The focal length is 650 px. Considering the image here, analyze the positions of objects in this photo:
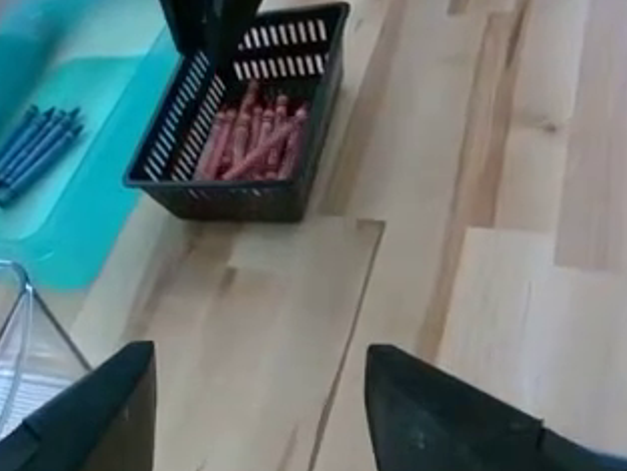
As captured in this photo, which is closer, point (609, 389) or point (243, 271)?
point (609, 389)

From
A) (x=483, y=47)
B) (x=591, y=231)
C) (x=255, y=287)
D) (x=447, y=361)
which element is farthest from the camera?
(x=483, y=47)

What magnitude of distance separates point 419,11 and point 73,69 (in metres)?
0.300

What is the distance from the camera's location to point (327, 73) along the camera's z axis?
1.312 feet

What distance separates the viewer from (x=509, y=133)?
0.402 metres

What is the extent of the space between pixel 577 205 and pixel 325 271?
134 mm

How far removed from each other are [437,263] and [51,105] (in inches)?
14.40

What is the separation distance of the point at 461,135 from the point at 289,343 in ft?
0.544

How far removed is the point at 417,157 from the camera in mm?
408

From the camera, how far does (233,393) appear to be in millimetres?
338

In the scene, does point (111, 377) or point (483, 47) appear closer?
point (111, 377)

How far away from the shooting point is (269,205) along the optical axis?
381mm

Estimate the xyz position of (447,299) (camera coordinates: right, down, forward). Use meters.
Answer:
(0.066, 0.033, 0.346)

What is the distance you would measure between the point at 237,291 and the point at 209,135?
12.9 centimetres

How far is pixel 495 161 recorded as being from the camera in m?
0.392

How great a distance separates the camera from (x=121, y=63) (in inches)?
21.63

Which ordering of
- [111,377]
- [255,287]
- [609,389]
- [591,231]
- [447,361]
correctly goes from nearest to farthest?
[111,377] → [609,389] → [447,361] → [591,231] → [255,287]

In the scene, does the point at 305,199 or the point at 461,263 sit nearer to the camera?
the point at 461,263

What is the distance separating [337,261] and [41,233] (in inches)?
6.78

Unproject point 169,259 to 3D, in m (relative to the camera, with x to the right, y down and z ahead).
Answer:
(-0.092, 0.015, 0.405)

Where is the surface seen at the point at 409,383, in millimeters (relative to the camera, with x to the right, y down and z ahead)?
(13, 21, 92)

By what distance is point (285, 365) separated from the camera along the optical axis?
0.343 m

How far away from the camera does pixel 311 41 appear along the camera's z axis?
450 mm
